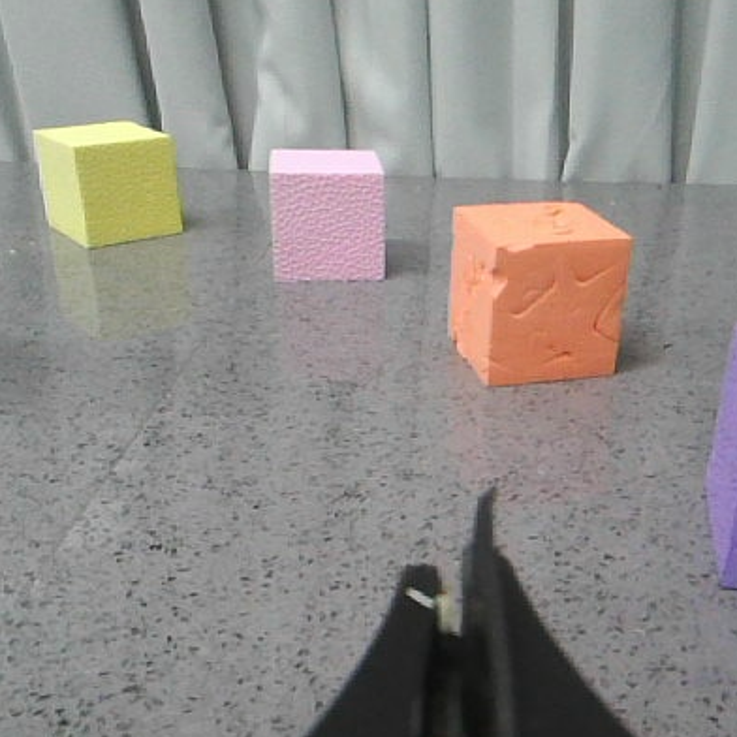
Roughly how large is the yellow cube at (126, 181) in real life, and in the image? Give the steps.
Actual size ≈ 8.0 cm
Edges: (44, 190), (175, 176)
Size in pixels = √((175 − 44)² + (190 − 176)²) = 132 px
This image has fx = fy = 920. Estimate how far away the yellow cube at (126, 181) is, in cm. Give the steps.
Depth = focal length × actual size / size in pixels = 920 × 8.0 / 132 = 55.8 cm
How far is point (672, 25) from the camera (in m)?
0.697
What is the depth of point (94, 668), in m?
0.232
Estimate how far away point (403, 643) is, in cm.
9.1
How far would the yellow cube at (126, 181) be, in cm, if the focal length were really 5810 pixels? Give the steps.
Depth = focal length × actual size / size in pixels = 5810 × 8.0 / 132 = 352.1 cm
